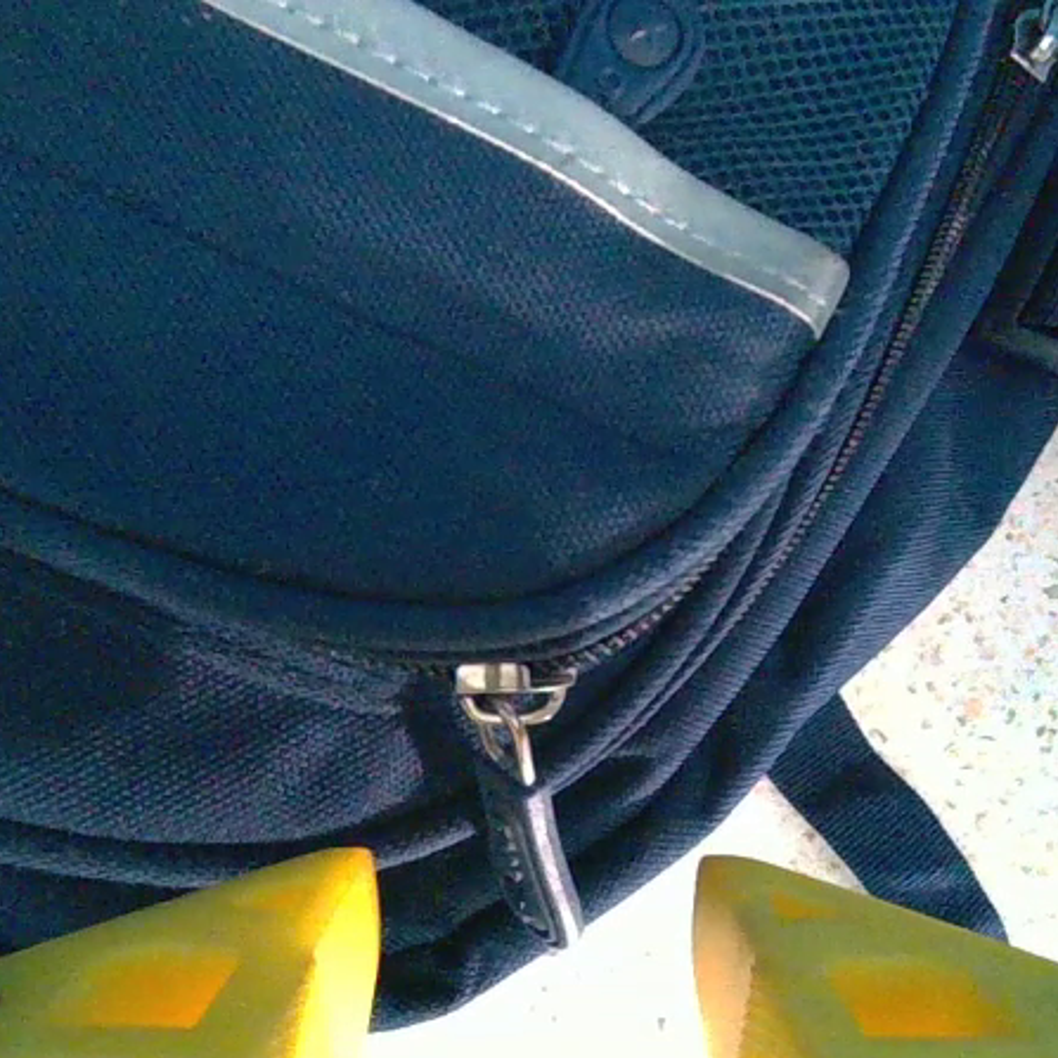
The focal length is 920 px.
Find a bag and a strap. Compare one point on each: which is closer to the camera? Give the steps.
Bag: pixel (410, 431), depth ≈ 9.1 cm
Strap: pixel (831, 775), depth ≈ 19.8 cm
Comparison: 9.1 < 19.8
Closer: bag
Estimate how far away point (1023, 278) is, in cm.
16.0
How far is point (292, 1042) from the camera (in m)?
0.07
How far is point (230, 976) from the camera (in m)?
0.07
